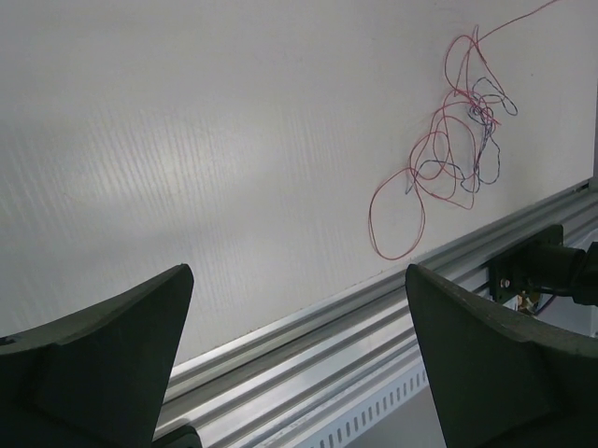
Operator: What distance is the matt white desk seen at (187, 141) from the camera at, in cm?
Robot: That's 25.6 cm.
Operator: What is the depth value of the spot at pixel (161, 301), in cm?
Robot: 11.7 cm, roughly.
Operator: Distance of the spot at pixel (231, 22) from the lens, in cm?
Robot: 26.2 cm.
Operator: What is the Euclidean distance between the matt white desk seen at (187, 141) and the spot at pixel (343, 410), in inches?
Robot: Approximately 11.9 in.
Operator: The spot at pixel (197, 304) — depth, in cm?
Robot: Around 27.7 cm.
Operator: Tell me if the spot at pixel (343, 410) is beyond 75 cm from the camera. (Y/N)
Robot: N
